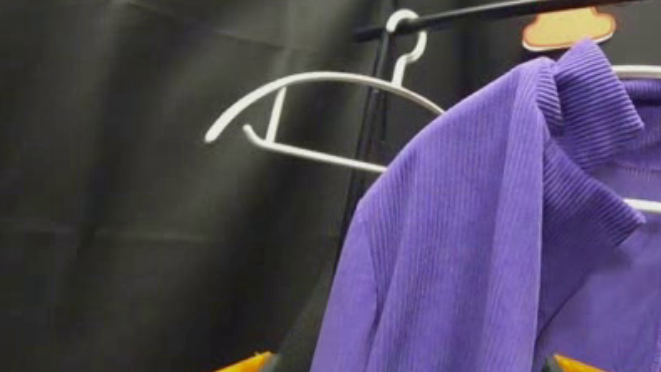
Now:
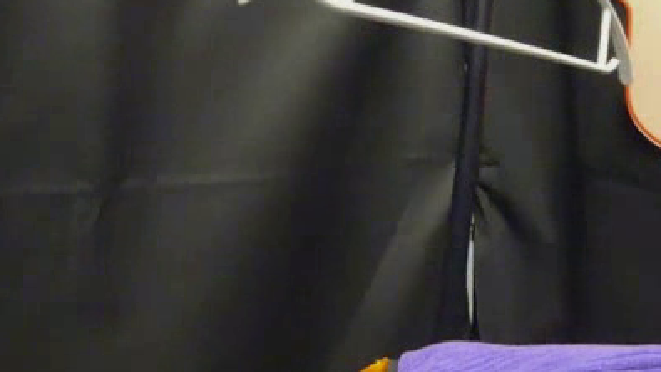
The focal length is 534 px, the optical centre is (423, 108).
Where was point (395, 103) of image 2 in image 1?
[316, 194]
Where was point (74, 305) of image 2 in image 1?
[50, 322]
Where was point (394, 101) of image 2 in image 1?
[315, 192]
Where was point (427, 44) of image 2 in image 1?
[347, 139]
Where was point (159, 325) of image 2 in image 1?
[113, 346]
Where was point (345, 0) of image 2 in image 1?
[268, 141]
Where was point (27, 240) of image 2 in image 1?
[20, 267]
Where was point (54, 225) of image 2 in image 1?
[42, 258]
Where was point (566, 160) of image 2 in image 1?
hidden
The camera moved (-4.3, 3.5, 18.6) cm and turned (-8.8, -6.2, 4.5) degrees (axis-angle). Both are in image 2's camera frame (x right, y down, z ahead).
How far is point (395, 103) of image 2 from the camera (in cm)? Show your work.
Same point in image 1: (316, 194)
Lens distortion: too large to triangulate
Estimated depth ≈ 79.3 cm
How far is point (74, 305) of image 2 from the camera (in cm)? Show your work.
Same point in image 1: (50, 322)
Lens distortion: too large to triangulate
Estimated depth ≈ 44.6 cm
